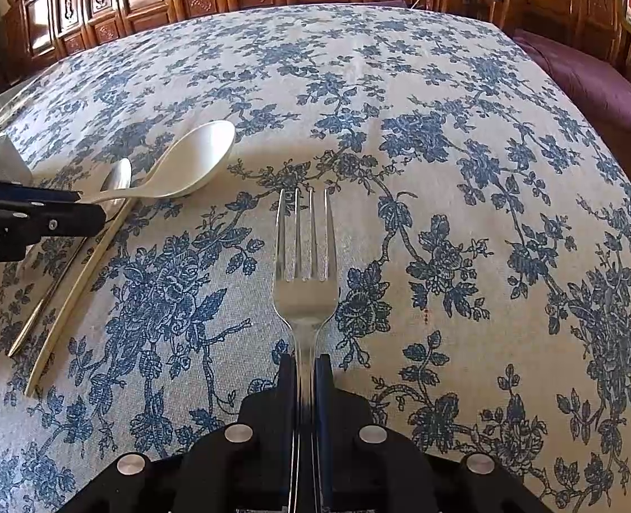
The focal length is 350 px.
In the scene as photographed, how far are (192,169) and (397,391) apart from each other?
0.545 feet

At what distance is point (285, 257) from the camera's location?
153 mm

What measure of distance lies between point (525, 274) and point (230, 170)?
0.587ft

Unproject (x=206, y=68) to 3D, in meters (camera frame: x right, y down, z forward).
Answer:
(-0.120, -0.214, 0.335)

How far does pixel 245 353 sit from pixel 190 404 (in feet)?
0.102

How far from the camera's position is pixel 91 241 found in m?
0.182

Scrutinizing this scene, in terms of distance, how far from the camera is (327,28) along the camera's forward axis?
0.398 m

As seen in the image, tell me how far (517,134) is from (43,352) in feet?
1.132

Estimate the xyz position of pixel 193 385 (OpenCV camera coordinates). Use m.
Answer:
(-0.050, 0.052, 0.127)

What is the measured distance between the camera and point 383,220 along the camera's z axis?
0.174 metres

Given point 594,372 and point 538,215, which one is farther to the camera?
point 538,215

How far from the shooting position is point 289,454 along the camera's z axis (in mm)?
71

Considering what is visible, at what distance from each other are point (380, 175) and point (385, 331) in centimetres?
9.8

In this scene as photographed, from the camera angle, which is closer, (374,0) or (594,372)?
(594,372)

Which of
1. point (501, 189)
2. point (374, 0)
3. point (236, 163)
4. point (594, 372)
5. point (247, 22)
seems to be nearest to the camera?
point (594, 372)

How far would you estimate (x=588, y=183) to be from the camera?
0.631ft

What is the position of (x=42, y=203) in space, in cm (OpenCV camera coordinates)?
(-13.7, -3.0, 13.3)

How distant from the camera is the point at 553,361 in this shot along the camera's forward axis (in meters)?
0.122

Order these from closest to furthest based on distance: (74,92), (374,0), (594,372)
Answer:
1. (594,372)
2. (74,92)
3. (374,0)

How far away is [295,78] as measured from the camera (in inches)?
11.40

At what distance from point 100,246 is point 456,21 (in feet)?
1.990

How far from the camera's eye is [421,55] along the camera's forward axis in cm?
32.6

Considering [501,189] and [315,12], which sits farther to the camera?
[315,12]
